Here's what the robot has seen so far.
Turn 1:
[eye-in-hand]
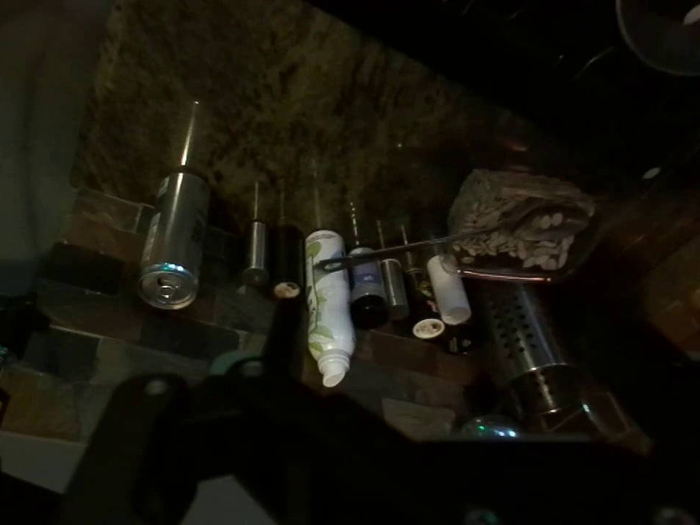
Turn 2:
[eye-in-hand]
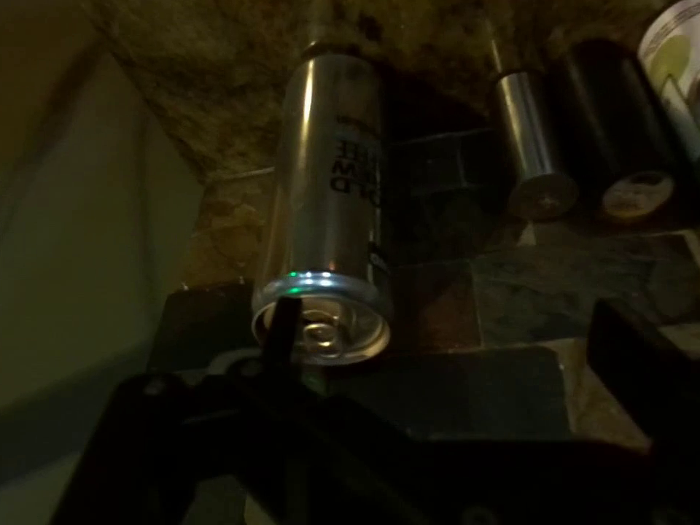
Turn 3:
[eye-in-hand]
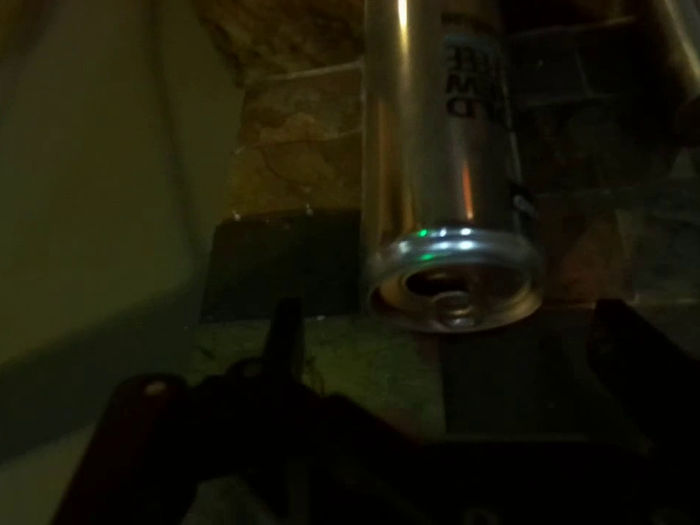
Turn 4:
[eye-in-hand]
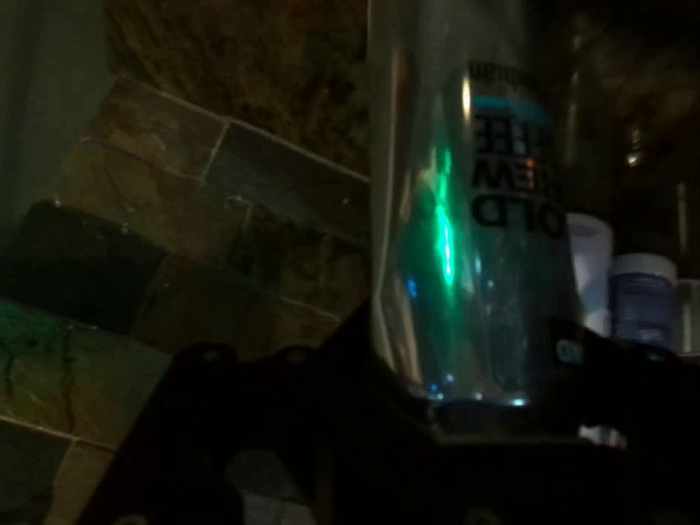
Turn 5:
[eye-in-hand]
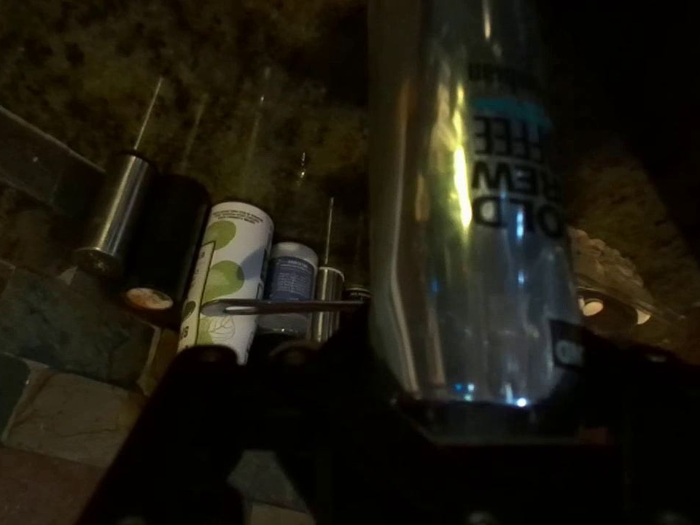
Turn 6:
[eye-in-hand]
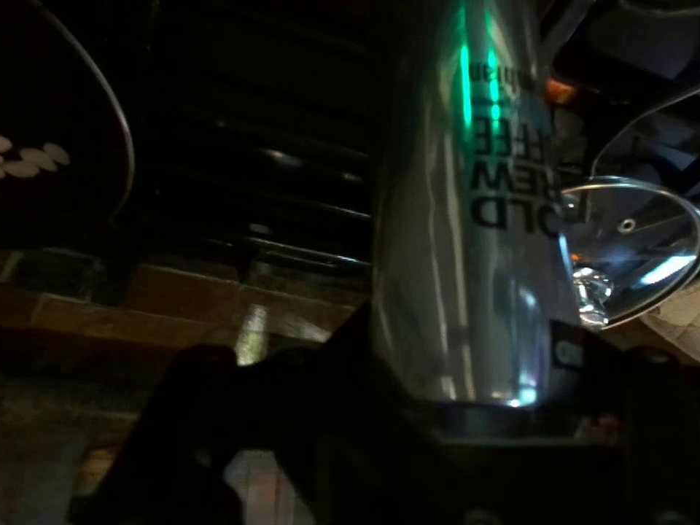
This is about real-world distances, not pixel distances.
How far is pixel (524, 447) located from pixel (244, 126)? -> ~29.1 centimeters
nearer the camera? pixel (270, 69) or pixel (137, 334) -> Pixel (270, 69)
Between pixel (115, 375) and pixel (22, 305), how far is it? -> ~8.9 centimeters
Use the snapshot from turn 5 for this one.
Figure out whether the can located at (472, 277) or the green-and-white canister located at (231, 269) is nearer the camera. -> The can
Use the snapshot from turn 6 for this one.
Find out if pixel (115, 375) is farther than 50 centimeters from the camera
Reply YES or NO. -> NO
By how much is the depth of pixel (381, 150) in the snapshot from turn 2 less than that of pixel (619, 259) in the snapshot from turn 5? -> 15.0 centimeters
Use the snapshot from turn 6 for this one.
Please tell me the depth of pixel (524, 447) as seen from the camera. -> ~9.6 centimeters
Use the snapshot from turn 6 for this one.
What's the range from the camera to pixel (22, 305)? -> ~39.1 centimeters
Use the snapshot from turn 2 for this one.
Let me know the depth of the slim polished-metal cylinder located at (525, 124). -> ~27.0 centimeters
